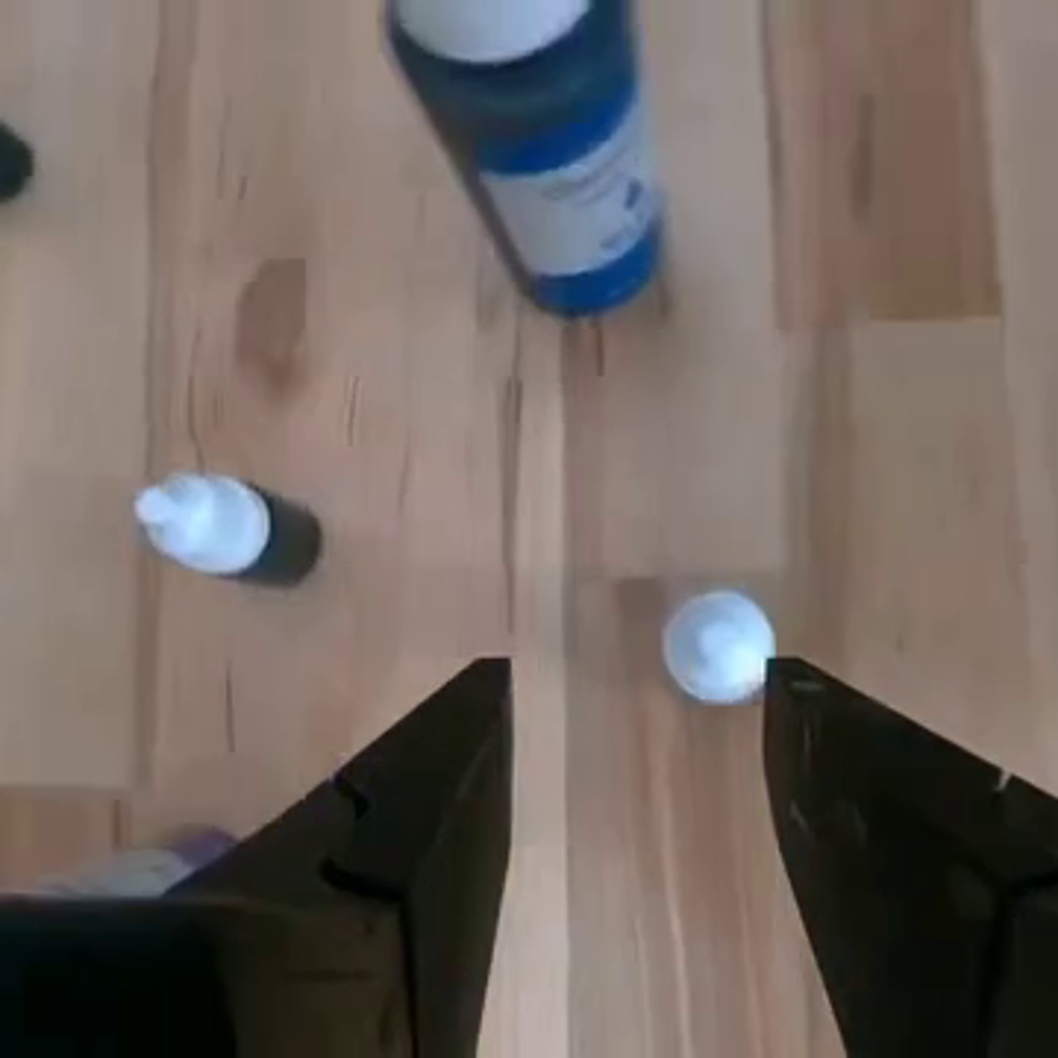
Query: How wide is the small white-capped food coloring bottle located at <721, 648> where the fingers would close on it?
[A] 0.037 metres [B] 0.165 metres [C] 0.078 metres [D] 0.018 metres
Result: D
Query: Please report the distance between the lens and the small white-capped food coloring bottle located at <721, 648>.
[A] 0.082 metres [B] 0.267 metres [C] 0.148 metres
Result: C
